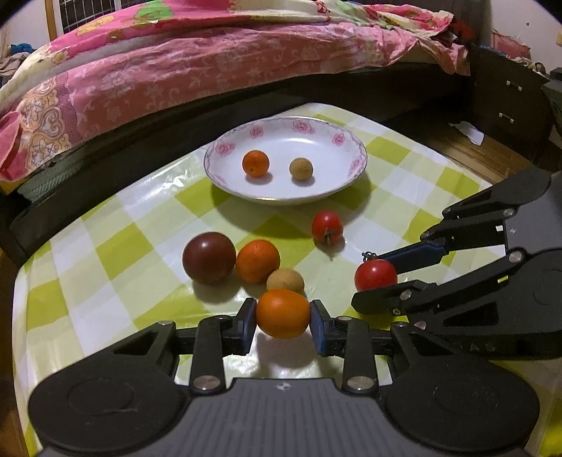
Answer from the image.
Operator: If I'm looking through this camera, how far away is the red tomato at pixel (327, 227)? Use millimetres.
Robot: 213 mm
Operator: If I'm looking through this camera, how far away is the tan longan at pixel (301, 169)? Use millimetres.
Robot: 269 mm
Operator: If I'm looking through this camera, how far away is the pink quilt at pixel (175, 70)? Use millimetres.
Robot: 265 mm
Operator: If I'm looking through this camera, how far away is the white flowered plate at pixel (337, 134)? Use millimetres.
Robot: 306 mm
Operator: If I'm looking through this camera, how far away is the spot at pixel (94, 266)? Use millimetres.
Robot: 213 mm
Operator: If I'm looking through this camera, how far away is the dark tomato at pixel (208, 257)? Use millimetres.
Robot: 182 mm
